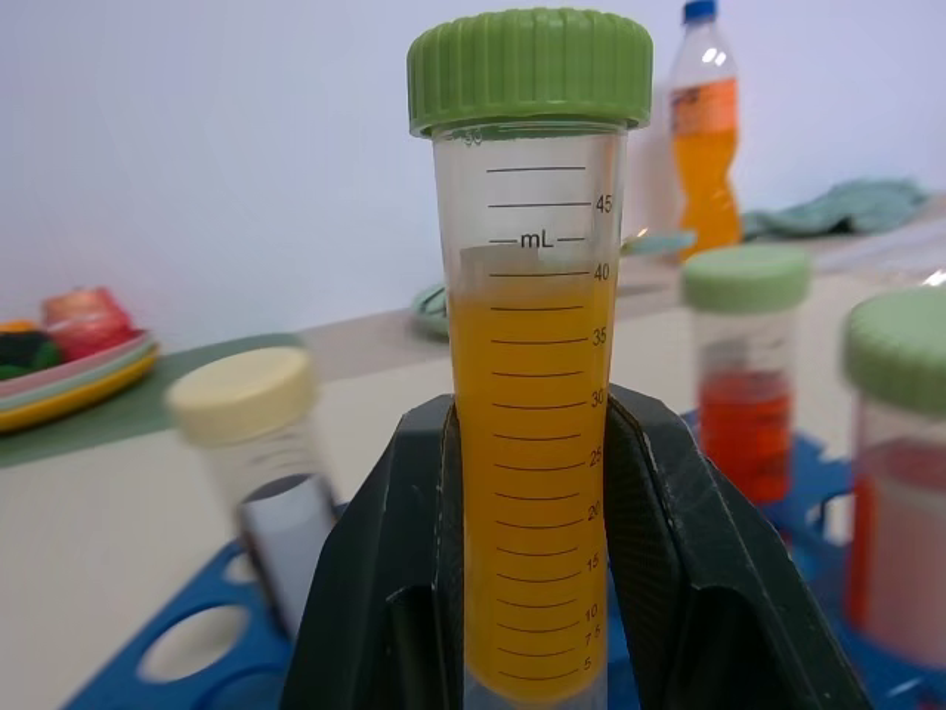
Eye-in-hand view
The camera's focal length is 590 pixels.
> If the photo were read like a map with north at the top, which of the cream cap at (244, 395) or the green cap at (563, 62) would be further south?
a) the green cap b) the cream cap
b
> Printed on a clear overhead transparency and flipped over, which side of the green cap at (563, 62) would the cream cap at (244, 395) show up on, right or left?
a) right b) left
a
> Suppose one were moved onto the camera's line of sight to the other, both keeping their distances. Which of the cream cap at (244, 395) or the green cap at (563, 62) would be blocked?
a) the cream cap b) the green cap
a
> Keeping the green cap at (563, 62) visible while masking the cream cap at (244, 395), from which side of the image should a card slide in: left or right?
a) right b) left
b
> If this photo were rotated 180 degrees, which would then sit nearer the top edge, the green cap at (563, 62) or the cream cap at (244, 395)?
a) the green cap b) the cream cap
b
